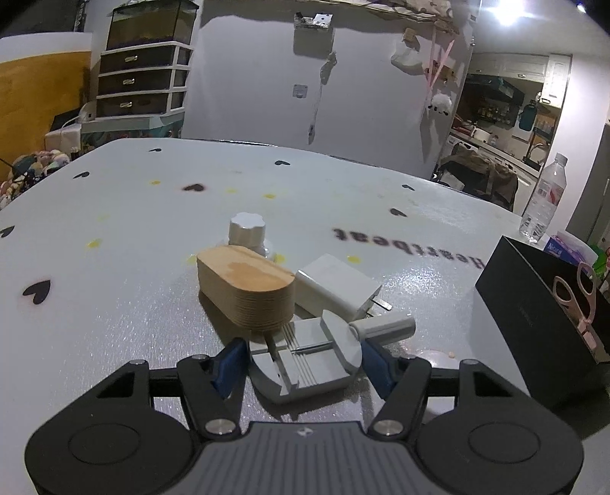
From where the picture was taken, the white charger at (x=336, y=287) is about 0.19m away.
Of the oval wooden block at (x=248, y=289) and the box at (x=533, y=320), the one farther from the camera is the box.
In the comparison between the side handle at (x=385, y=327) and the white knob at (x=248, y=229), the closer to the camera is the side handle.
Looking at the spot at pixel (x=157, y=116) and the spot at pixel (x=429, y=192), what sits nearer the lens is the spot at pixel (x=429, y=192).
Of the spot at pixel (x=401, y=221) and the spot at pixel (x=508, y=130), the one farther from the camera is the spot at pixel (x=508, y=130).
